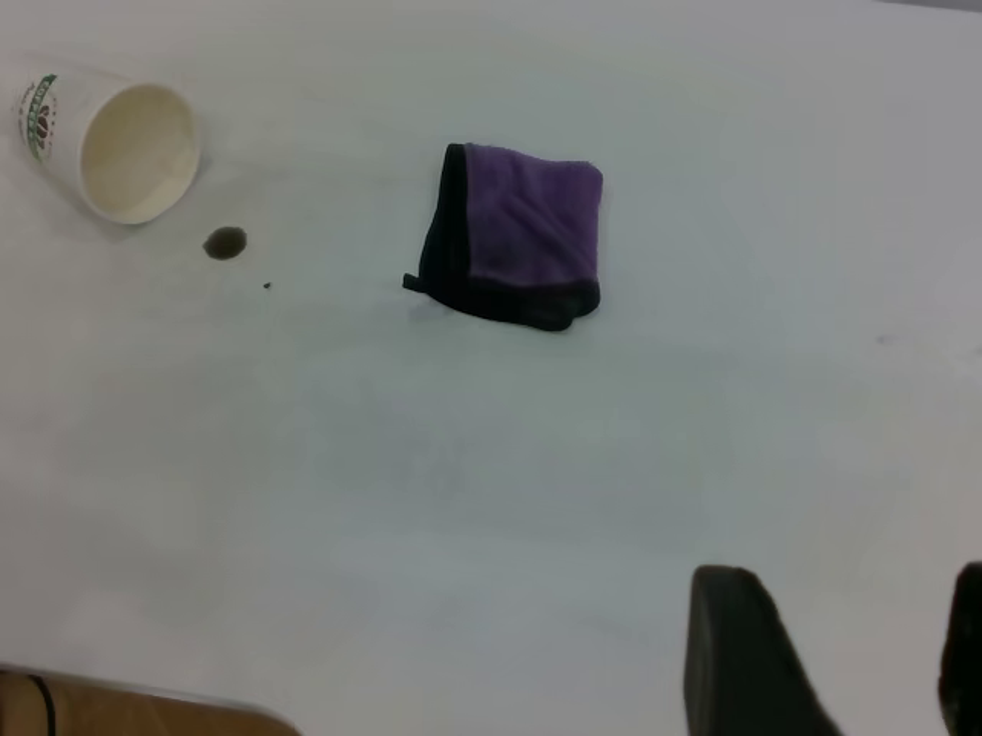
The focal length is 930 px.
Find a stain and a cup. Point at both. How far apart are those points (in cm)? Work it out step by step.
Stain: at (226, 241), depth ≈ 59.7 cm
Cup: at (114, 137), depth ≈ 57.9 cm
Gap in the image plane ≈ 8.8 cm
Depth gap = 59.7 - 57.9 = 1.8 cm
Total distance = √(gap in the image plane² + depth gap²) = √(8.8² + 1.8²) = 9.0 cm
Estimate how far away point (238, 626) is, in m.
0.471
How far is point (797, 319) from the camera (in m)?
0.568
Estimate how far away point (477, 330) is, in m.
0.563
